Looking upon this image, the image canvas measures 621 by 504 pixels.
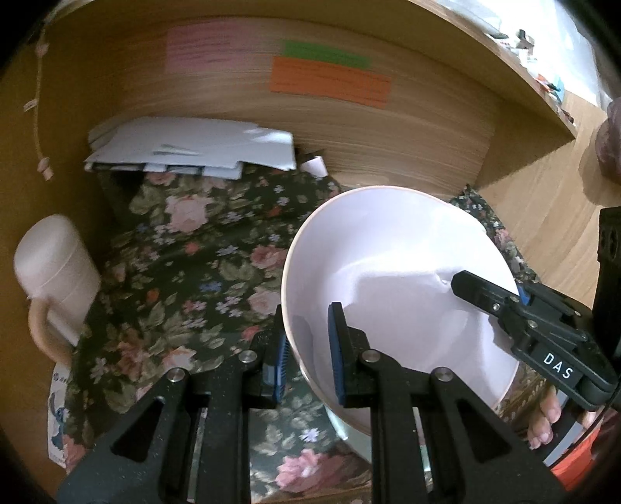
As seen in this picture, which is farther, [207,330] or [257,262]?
[257,262]

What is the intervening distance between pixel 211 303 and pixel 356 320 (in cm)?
17.1

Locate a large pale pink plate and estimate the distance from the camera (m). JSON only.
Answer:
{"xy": [392, 263], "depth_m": 0.163}

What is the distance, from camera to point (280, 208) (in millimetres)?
318

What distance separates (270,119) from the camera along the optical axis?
0.341 meters

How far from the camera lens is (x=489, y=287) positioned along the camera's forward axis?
0.115 m

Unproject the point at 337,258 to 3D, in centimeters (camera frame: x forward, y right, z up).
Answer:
(14.8, 1.7, -0.6)

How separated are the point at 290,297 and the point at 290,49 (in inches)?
14.19

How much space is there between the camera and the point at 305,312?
4.42 inches

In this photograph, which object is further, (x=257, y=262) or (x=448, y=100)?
(x=448, y=100)

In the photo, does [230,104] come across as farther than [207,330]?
Yes

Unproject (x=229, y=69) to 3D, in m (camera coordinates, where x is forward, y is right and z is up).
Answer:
(0.268, -0.122, 0.272)

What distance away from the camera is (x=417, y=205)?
0.506 ft

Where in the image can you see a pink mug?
[58,267]

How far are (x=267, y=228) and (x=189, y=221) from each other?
0.380ft

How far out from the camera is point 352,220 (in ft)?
0.486

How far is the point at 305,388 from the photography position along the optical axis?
0.186 metres

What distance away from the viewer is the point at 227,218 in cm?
28.6

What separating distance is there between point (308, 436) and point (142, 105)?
48.4 centimetres
